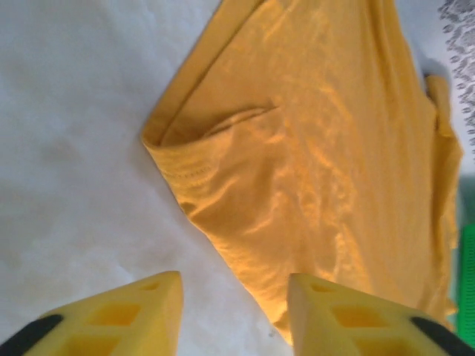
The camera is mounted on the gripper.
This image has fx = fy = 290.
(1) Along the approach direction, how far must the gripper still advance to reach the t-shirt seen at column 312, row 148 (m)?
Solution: 0.164
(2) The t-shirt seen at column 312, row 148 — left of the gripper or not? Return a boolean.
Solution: False
